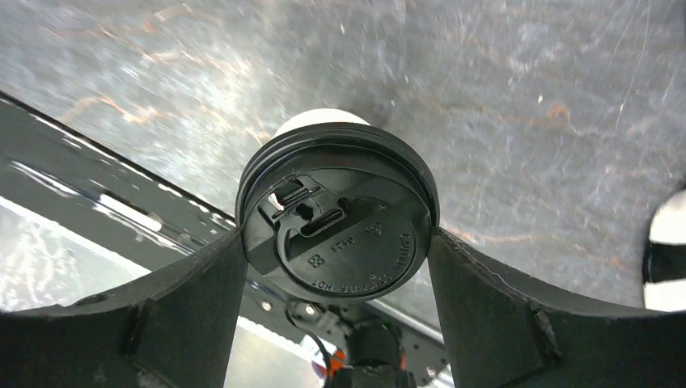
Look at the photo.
<question>Teleop here, how wide is the black lid @ 336,204 so I can set the jaws? Answer in a sentence.</question>
<answer>I'd say 8 cm.</answer>
